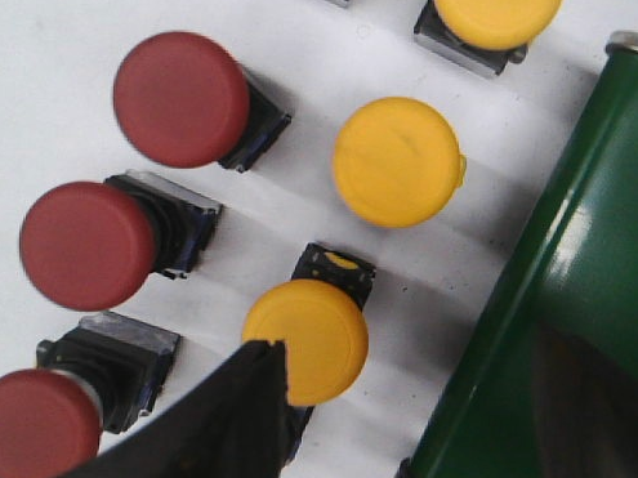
Input: If you counted objects on each side of the photo's vertical midline, which side's count, left or right, would include the red round cap at (179, 93)?
Output: left
Input: Rotating the picture 90 degrees counterclockwise, which would sit farther right, the red button at (48, 428) or the red round cap at (179, 93)?
Output: the red button
Input: If the yellow button at (397, 159) and the red button at (48, 428) traded places, would the yellow button at (397, 159) then be on the left or right of the red button at (48, 428) in the photo?
Output: left
Input: Sliding the red button at (48, 428) away from the yellow button at (397, 159)? Push it right or left, as the camera sees it?
Output: left
Input: With 12 o'clock as straight ahead, which is closer to the direction of the red round cap at (179, 93) for a viewer at the camera looking where it looks: 3 o'clock or 9 o'clock?
Output: 9 o'clock
